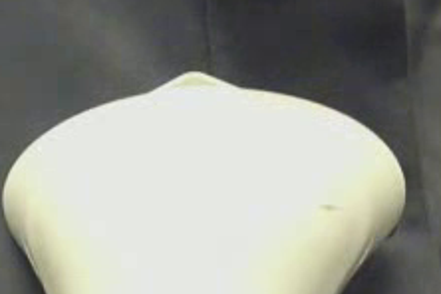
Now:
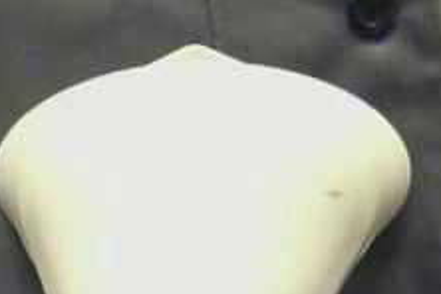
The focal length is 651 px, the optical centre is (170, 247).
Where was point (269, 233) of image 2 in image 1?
moved
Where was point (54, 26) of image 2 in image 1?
out of view
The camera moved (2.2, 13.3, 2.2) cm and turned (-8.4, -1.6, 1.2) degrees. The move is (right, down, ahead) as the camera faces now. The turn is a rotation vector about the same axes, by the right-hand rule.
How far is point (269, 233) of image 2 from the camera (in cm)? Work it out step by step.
Same point in image 1: it moved, so can't triangulate
Estimated depth ~ 13.9 cm
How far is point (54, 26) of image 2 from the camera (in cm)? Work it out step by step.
Same point in image 1: out of view, so can't triangulate
Estimated depth ~ 18.2 cm
